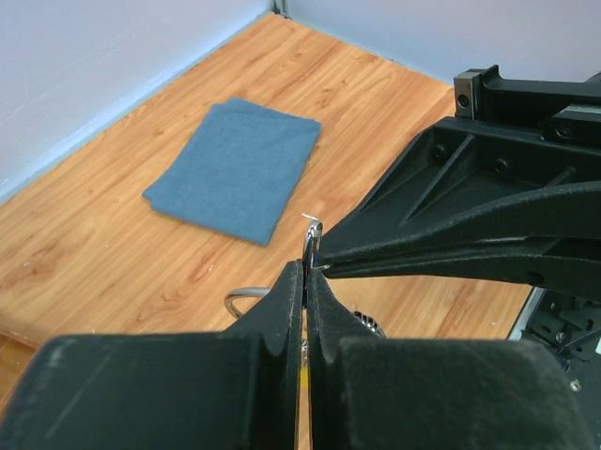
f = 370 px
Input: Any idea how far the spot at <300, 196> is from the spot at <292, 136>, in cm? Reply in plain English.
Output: It comes to 10.7 centimetres.
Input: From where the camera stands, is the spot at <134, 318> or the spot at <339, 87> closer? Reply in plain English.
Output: The spot at <134, 318> is nearer.
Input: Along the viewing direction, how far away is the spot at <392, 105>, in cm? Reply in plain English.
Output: About 64.6 centimetres.
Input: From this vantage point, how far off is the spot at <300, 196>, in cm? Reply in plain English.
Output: About 55.4 centimetres from the camera.
